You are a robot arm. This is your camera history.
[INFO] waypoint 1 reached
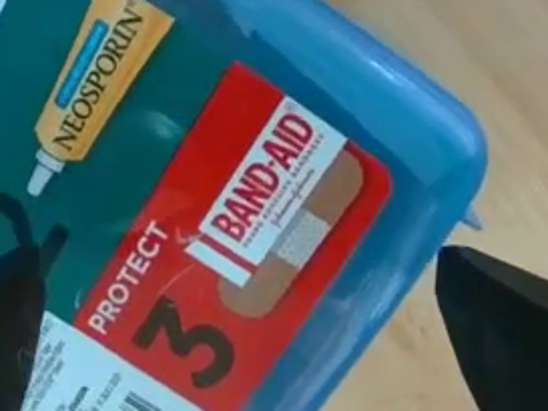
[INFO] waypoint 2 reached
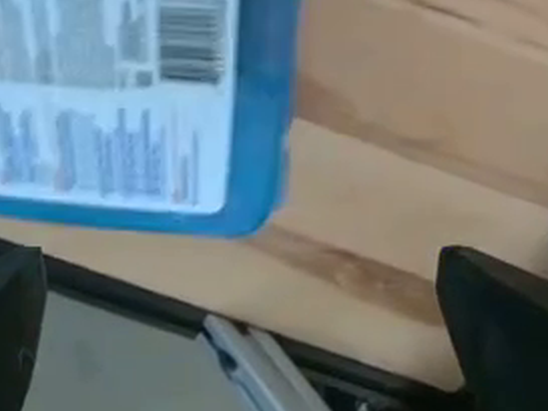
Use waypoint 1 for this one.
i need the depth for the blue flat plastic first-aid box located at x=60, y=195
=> 0.114m.
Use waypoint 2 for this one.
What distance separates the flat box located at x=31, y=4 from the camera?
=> 0.151m.
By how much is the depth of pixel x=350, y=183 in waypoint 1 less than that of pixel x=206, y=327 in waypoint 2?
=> 0.164m.
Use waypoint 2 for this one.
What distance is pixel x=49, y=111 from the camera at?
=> 0.170m.
